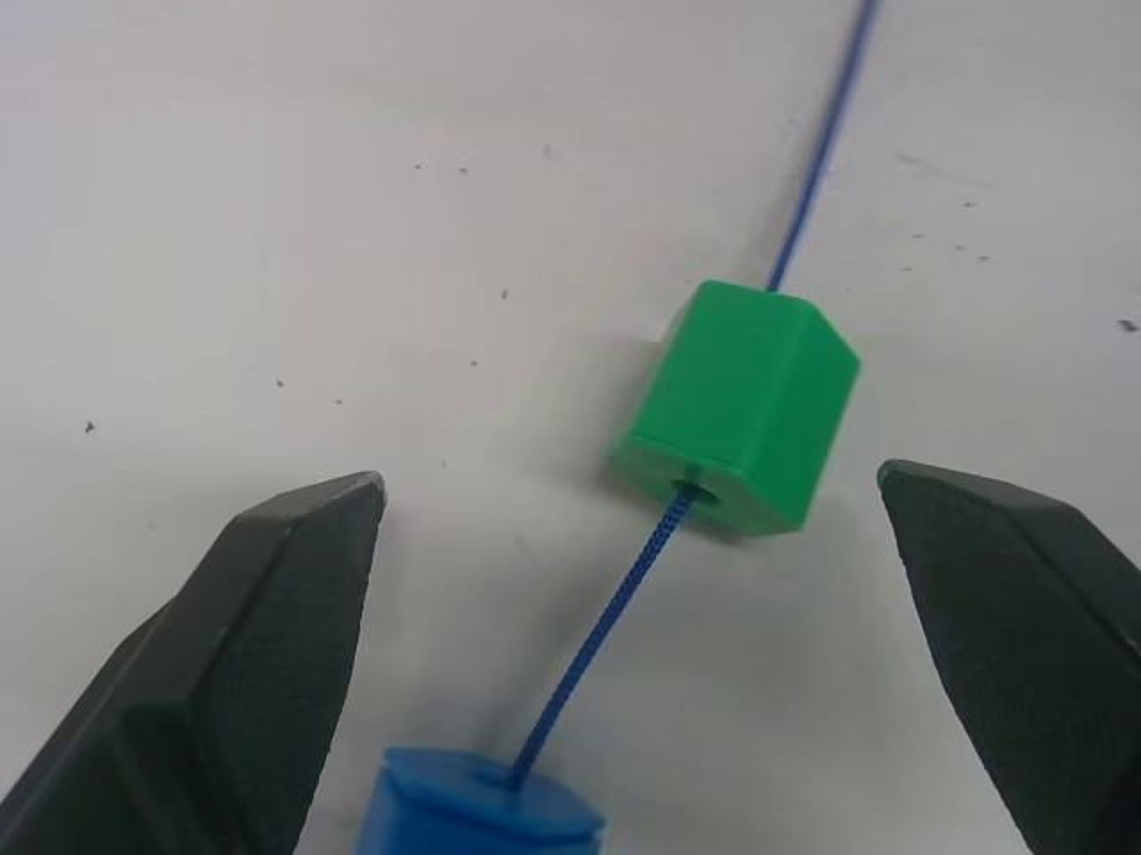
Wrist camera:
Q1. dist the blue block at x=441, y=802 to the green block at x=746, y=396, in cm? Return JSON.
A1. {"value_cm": 6.3}

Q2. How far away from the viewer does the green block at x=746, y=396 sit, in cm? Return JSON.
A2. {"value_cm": 9.3}

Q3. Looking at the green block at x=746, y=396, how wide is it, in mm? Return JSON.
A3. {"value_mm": 27}

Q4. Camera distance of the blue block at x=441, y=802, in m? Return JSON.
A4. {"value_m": 0.083}

